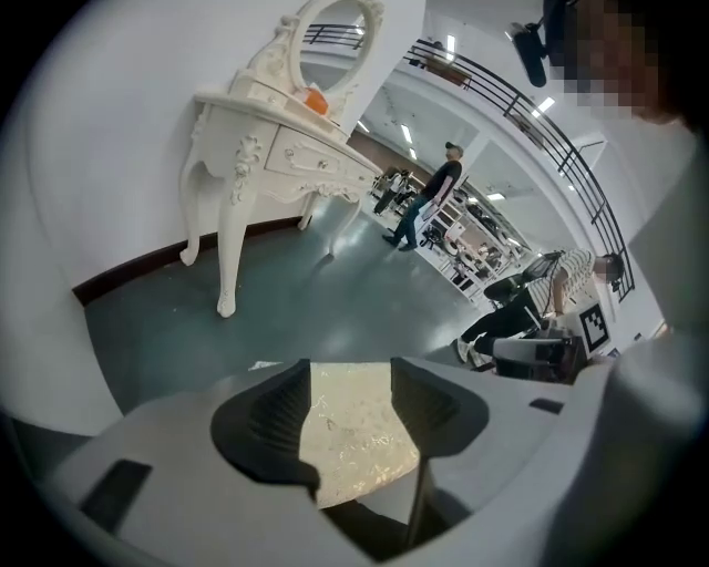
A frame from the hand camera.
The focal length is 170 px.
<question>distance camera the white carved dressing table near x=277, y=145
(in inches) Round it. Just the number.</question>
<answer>13</answer>
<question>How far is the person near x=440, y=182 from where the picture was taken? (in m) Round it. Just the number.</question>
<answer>1.94</answer>
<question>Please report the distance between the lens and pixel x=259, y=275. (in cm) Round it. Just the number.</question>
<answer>87</answer>
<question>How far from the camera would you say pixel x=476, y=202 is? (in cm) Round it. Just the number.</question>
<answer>244</answer>
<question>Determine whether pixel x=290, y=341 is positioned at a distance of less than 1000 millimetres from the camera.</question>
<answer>yep</answer>
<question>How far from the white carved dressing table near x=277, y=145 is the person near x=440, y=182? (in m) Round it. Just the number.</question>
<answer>2.34</answer>
